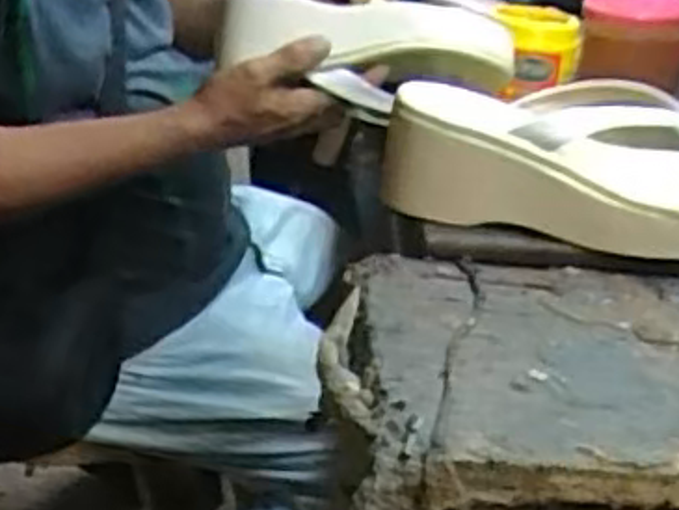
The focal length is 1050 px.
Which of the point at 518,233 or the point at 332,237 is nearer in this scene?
the point at 518,233

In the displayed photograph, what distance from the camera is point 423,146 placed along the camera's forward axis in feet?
2.165

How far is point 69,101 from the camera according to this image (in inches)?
35.15

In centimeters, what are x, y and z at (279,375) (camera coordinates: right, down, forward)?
(-5.6, 11.3, 99.8)

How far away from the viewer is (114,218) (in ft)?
3.162

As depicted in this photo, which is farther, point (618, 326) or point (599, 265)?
point (599, 265)

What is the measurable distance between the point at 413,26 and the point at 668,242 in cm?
30.9

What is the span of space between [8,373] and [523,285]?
0.525 metres

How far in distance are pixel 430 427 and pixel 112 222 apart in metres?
0.565

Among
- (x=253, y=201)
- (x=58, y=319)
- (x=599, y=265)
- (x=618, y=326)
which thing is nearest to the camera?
(x=618, y=326)

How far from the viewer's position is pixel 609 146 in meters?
0.675

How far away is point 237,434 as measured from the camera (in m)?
0.993

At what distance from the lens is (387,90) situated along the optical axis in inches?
34.68

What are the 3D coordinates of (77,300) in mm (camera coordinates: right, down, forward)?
(-238, 41, 969)

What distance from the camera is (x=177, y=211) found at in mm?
985

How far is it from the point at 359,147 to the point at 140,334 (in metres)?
0.653

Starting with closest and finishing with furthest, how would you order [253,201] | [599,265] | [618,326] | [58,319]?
[618,326] → [599,265] → [58,319] → [253,201]

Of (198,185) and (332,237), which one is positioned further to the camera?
(332,237)

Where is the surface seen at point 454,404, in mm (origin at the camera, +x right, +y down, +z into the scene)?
(54, 70, 490)

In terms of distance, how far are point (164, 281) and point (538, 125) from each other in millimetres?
457

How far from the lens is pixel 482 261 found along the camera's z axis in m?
0.675

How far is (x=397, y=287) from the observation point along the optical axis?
62.4 cm

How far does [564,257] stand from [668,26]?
45.5 centimetres
